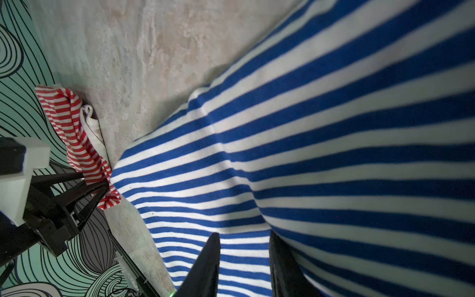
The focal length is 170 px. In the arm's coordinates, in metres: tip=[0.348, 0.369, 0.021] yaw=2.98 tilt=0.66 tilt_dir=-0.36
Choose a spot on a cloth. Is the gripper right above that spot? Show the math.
Cloth: pixel (61, 103)
Going straight down, the gripper lands at: (250, 231)
Error right in the picture ≈ -0.309 m
Error up in the picture ≈ 0.053 m
Picture right, in the arm's axes = (cos(yaw), sin(yaw)) = (cos(2.98), sin(2.98)) = (-0.987, 0.161)
Picture up, in the arm's axes = (-sin(yaw), cos(yaw)) = (-0.161, -0.987)
Move = error right * picture right + error up * picture up = -0.309 * (-0.987, 0.161) + 0.053 * (-0.161, -0.987) = (0.296, -0.102) m
Goal = tip + move = (0.348, 0.369) + (0.296, -0.102) = (0.644, 0.267) m
Distance to move = sqrt(0.296^2 + (-0.102)^2) = 0.313 m
Lined up (within 0.02 m)? 0.313 >= 0.02, so no
